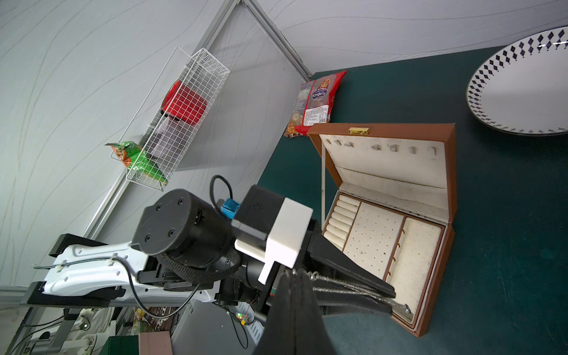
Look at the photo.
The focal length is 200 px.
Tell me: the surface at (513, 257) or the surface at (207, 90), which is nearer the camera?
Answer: It's the surface at (513, 257).
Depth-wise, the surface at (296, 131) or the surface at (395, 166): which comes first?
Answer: The surface at (395, 166) is the nearer one.
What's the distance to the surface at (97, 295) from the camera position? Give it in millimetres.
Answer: Approximately 333 mm.
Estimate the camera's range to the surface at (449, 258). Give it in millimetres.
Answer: It's 356 mm away.
